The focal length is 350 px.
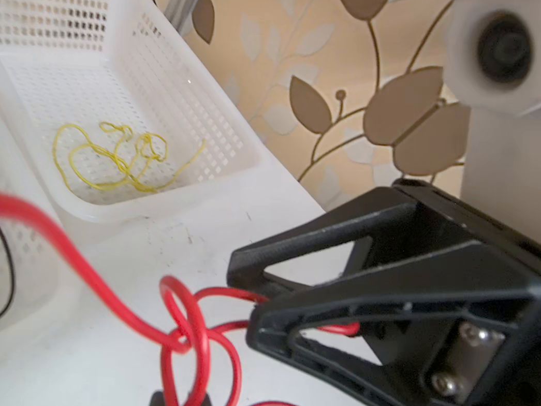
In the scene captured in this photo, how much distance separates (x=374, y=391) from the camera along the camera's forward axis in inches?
5.22

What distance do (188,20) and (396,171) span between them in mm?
490

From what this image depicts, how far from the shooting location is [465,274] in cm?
12.4

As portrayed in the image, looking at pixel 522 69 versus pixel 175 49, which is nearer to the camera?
pixel 522 69

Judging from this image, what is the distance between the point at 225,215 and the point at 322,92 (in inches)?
12.03

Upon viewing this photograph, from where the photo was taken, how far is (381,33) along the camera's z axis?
1.957 ft

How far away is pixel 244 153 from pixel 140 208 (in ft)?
0.620

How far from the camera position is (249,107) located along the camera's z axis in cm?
72.3

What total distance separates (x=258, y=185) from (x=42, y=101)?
0.330m

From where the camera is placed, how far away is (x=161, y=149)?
45.9 centimetres

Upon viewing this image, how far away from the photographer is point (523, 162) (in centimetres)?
14.0

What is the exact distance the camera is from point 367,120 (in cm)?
64.3

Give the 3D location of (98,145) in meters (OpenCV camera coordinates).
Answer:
(-0.215, -0.068, 0.395)

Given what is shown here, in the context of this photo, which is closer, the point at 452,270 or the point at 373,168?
the point at 452,270

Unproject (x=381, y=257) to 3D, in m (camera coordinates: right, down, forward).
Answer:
(0.044, 0.022, 0.163)

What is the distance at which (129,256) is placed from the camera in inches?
13.50

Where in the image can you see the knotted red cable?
[183, 337]

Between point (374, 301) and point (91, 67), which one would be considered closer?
point (374, 301)
